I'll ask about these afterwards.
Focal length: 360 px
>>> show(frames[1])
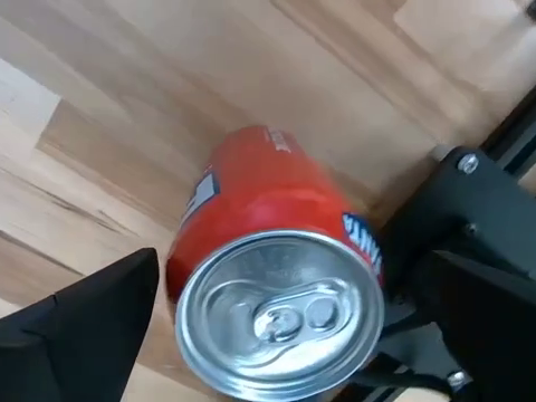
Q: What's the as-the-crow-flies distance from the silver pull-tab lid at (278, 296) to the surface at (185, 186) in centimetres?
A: That's roughly 12.4 centimeters.
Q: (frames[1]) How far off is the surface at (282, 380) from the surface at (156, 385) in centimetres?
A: Approximately 19.3 centimeters.
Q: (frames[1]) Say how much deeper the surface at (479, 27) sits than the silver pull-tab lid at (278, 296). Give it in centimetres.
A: Around 8.8 centimeters deeper.
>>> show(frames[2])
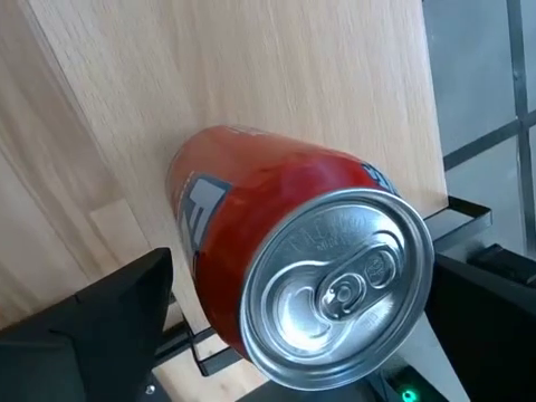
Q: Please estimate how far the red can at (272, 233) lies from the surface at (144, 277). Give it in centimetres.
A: Roughly 3.3 centimeters in a straight line.
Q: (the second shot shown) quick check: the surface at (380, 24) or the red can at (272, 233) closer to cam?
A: It's the red can at (272, 233).
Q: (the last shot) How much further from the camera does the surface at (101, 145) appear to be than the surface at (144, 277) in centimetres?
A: About 8.7 centimeters further away.
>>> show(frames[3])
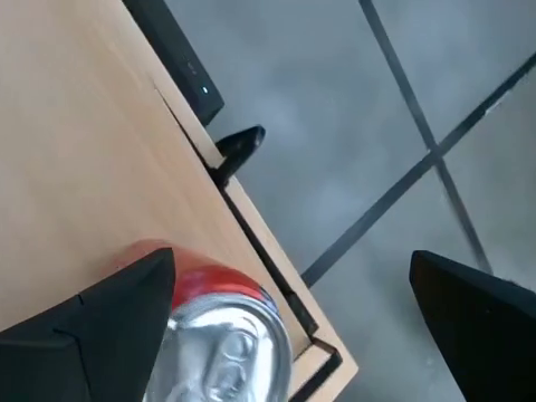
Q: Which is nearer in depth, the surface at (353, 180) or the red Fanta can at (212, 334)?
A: That's the red Fanta can at (212, 334).
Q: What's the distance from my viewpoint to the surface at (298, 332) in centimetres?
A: It's about 27.4 centimeters away.
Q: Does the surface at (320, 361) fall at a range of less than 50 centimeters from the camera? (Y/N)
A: Y
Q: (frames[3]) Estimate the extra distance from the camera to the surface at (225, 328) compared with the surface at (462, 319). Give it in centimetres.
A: 9.1 centimeters more distance.
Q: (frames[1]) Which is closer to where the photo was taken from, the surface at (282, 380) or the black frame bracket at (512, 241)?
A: Going with the surface at (282, 380).
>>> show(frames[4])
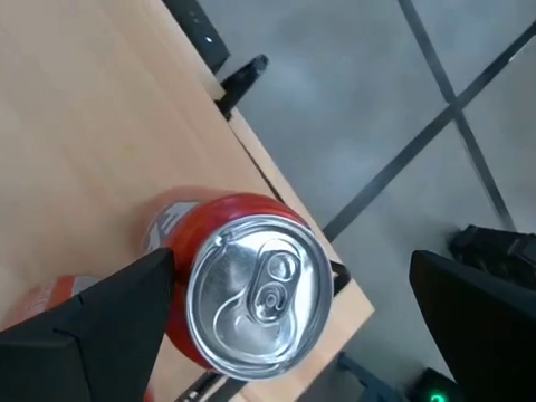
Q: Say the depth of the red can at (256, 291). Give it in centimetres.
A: 11.3 centimeters.
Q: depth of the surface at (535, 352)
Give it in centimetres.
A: Estimated at 6.5 centimeters.
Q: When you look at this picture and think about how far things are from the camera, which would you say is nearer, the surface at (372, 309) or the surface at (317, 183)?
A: The surface at (372, 309) is the nearer one.
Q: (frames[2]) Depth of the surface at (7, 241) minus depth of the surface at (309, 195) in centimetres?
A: Around 21.8 centimeters, I think.
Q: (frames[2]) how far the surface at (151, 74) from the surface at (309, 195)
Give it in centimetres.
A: I get 12.5 centimeters.
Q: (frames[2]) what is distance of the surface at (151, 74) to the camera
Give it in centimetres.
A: 17.1 centimeters, roughly.
